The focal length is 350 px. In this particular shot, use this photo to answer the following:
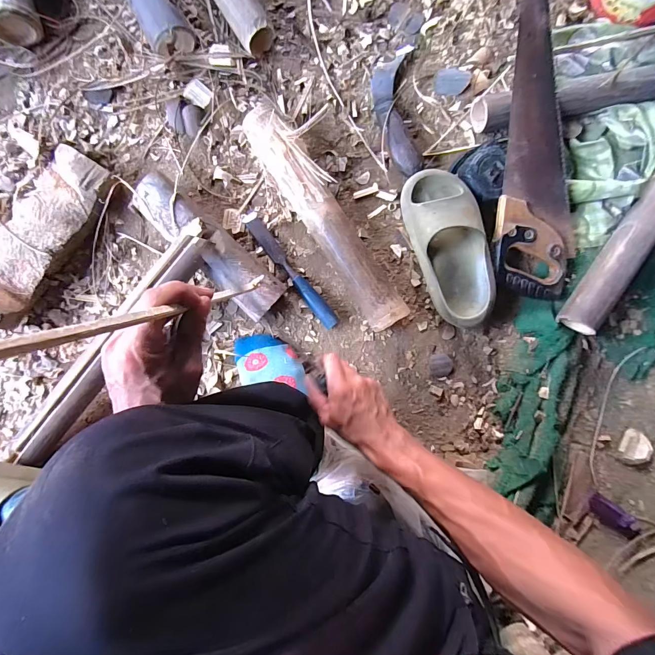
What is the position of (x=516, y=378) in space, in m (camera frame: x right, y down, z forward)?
(0.299, 0.077, 0.609)

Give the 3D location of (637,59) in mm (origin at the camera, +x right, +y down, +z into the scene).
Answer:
(486, -427, 569)

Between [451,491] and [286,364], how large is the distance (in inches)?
11.00

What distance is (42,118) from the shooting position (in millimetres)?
531

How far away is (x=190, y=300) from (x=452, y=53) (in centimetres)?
62.5

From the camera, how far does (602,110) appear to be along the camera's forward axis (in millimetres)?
578

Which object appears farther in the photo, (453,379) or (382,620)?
(453,379)

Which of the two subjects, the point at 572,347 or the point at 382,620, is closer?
the point at 382,620

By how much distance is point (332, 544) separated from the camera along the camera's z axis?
0.819 ft

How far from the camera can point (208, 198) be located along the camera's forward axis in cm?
57.0

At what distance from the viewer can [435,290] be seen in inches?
22.26

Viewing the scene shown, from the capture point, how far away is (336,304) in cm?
59.4

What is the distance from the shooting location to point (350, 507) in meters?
0.320

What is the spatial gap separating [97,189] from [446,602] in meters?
0.665

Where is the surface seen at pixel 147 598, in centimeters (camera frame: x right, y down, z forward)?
(-7.6, 11.2, 15.3)

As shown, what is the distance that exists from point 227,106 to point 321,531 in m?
0.611

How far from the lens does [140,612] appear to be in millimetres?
150

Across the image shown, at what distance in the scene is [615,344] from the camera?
24.81 inches

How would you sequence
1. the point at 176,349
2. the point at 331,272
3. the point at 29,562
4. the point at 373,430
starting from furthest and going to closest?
the point at 331,272 → the point at 373,430 → the point at 176,349 → the point at 29,562

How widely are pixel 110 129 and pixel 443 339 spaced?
663mm

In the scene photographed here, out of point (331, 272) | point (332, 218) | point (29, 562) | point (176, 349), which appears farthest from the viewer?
point (331, 272)

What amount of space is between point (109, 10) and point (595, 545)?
1.197 meters

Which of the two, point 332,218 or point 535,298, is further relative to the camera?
point 535,298
